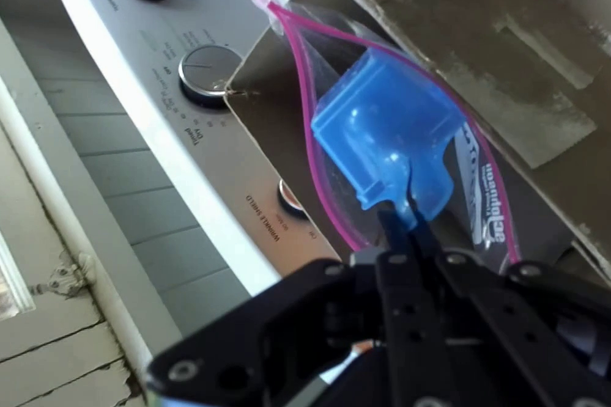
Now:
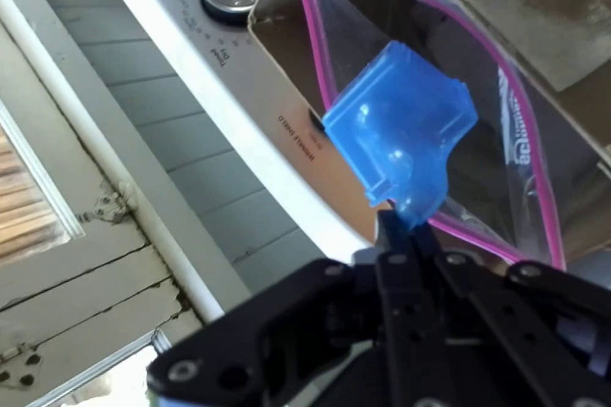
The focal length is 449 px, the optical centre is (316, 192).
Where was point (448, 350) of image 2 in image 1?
on the gripper
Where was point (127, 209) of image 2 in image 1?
[84, 282]
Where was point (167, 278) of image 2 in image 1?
[119, 360]
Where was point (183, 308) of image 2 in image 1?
[132, 393]
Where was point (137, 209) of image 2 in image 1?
[95, 282]
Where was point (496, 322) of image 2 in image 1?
on the gripper
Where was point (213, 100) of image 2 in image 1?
[182, 177]
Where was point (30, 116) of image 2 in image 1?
out of view
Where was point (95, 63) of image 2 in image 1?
[72, 133]
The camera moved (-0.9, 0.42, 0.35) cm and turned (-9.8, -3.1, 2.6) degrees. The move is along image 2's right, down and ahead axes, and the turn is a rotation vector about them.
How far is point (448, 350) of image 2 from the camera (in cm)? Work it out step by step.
Same point in image 1: it moves with the camera, so can't triangulate
Estimated depth: about 8.8 cm
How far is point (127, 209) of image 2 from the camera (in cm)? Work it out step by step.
Same point in image 1: (84, 282)
Lens distortion: small
Without the rotation = (84, 282) rotated by (9.8, 3.1, -2.6) degrees = (121, 212)
Shift in x = 121 - 127 = -6 px, too small to triangulate
Estimated depth: about 57.6 cm
